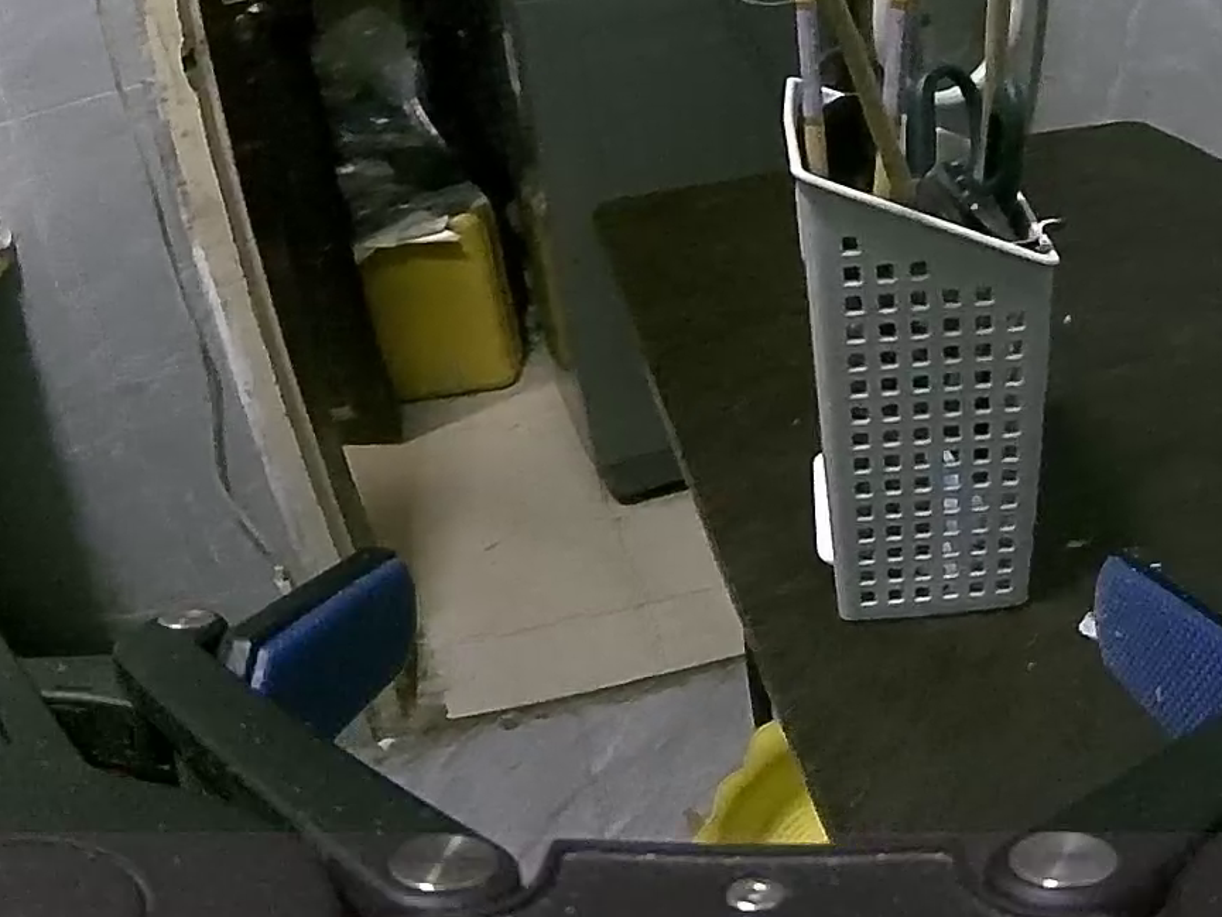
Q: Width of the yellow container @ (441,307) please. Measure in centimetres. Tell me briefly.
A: Probably around 27.4 centimetres.
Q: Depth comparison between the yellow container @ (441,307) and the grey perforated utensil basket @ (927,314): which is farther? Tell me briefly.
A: The yellow container, I'd say.
